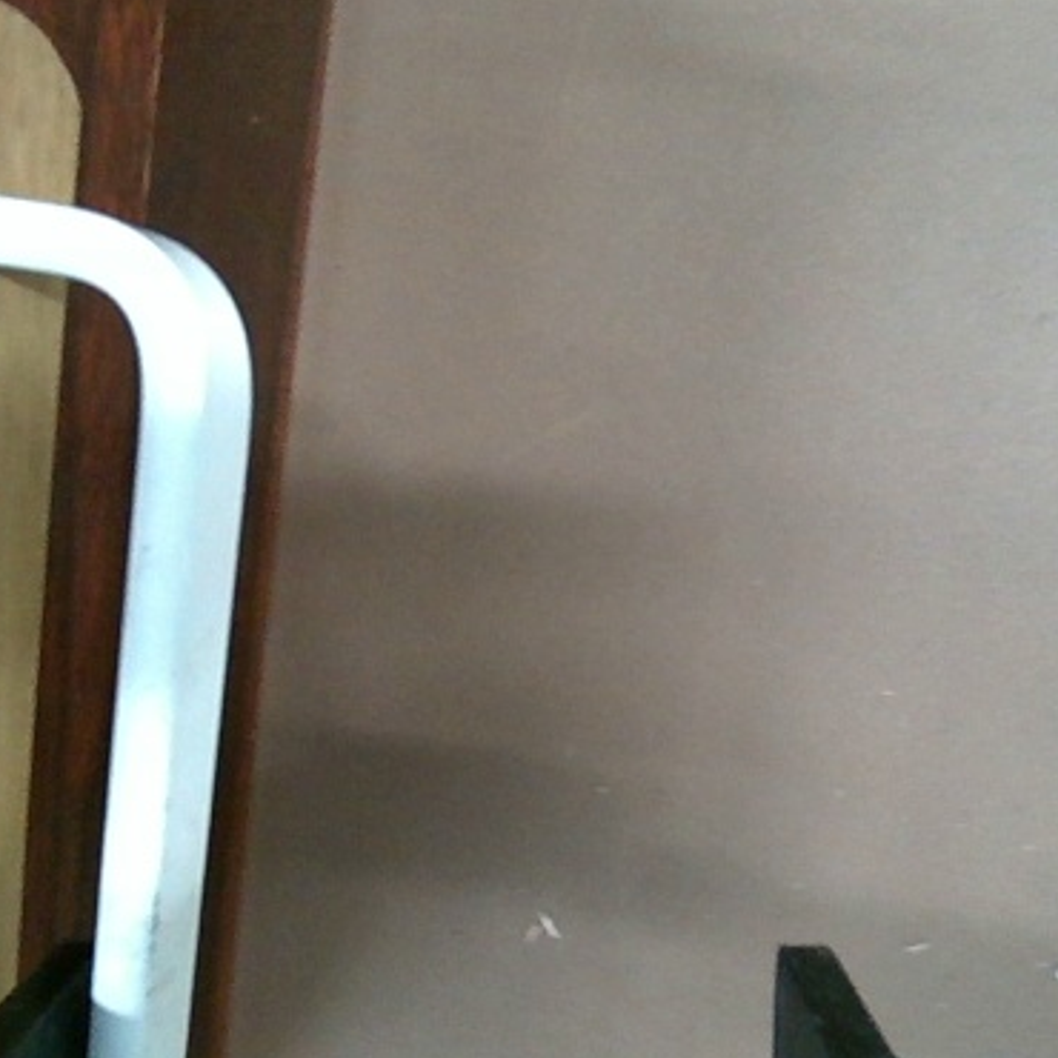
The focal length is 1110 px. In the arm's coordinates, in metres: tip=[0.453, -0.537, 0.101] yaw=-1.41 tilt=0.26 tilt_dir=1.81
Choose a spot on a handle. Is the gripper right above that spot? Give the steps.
Handle: pixel (175, 301)
Going straight down, the gripper lands at: (591, 791)
Error right in the image: about -0.017 m
Error up in the image: about 0.098 m
Image right, in the arm's axes = (cos(yaw), sin(yaw)) = (cos(-1.41), sin(-1.41)) = (0.160, -0.987)
Image up, in the arm's axes = (-sin(yaw), cos(yaw)) = (0.987, 0.160)
Move = error right * image right + error up * image up = -0.017 * (0.160, -0.987) + 0.098 * (0.987, 0.160) = (0.094, 0.032) m
Target = tip + move = (0.453, -0.537) + (0.094, 0.032) = (0.547, -0.505) m
Distance to move = sqrt(0.094^2 + 0.032^2) = 0.099 m
Lined up (within 0.02 m)? 0.099 >= 0.02, so no
